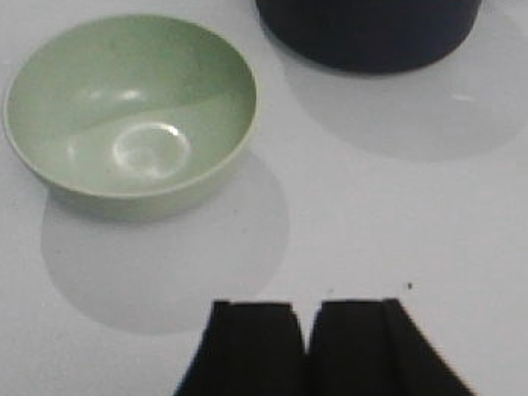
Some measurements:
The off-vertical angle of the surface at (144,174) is 88 degrees.
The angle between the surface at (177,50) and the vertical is 16 degrees.
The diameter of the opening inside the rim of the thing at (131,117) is 5 inches.
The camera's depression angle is 55 degrees.
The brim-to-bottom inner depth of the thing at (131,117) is 2 inches.
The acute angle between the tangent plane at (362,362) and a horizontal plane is 32 degrees.
